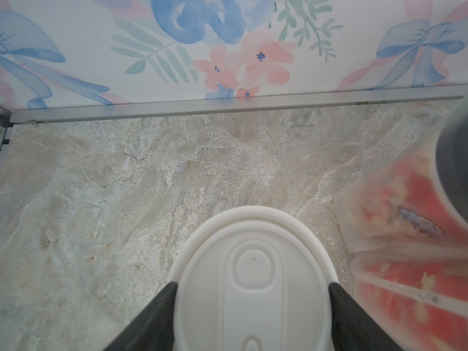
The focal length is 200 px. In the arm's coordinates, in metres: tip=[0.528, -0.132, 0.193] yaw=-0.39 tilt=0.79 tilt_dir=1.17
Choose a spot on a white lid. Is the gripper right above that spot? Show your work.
White lid: at (253, 258)
Going straight down, the gripper lands at: (256, 289)
Error right in the picture: about -0.001 m
Error up in the picture: about 0.014 m
Picture right, in the arm's axes = (cos(yaw), sin(yaw)) = (cos(-0.39), sin(-0.39)) = (0.925, -0.380)
Picture up, in the arm's axes = (-sin(yaw), cos(yaw)) = (0.380, 0.925)
Move = error right * picture right + error up * picture up = -0.001 * (0.925, -0.380) + 0.014 * (0.380, 0.925) = (0.004, 0.013) m
New position = tip + move = (0.528, -0.132) + (0.004, 0.013) = (0.532, -0.119) m
Length of the move = sqrt(0.004^2 + 0.013^2) = 0.014 m
Lined up (within 0.02 m)? 0.014 < 0.02, so yes
